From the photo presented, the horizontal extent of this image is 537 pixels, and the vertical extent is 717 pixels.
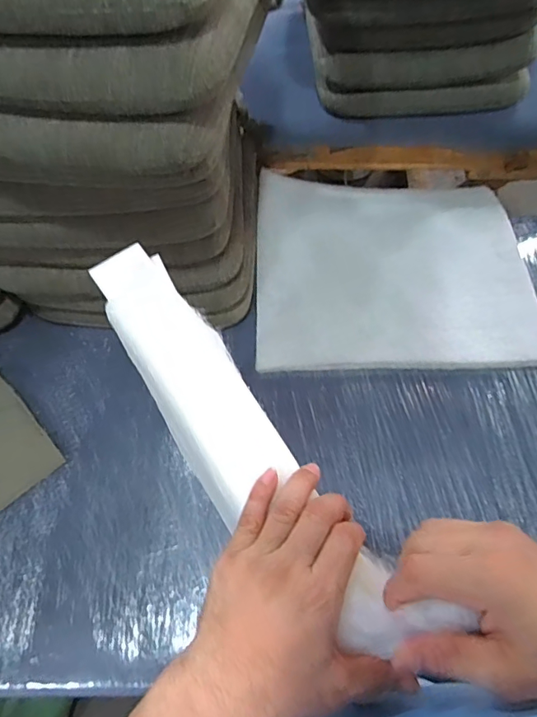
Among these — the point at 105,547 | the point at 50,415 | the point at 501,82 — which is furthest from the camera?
the point at 501,82

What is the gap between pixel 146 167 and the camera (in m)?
0.52

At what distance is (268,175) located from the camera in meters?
1.11

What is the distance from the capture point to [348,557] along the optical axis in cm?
33.0

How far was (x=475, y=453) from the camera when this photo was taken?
842 millimetres

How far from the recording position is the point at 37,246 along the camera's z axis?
29.68 inches

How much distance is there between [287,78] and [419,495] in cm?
95.2

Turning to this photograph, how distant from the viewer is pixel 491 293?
0.95 m

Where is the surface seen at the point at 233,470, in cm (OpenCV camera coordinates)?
(-2.7, 8.7, 38.1)

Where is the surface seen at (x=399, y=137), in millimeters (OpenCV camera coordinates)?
(291, -489, 1079)

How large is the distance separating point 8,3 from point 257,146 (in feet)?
2.21

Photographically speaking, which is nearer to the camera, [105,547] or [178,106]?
[178,106]

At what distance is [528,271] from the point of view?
3.291 feet

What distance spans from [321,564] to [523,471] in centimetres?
64.1

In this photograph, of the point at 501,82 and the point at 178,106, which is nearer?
the point at 178,106

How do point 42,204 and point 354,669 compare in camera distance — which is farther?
point 42,204

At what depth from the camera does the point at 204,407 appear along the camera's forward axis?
408 millimetres

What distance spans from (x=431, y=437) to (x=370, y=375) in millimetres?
153

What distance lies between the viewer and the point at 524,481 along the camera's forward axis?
817 millimetres

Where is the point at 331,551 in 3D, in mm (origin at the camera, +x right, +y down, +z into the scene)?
(43, 131, 330)

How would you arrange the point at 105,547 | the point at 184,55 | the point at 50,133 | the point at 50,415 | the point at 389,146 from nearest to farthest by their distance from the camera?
the point at 184,55, the point at 50,133, the point at 105,547, the point at 50,415, the point at 389,146

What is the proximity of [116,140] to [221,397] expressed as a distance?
300mm
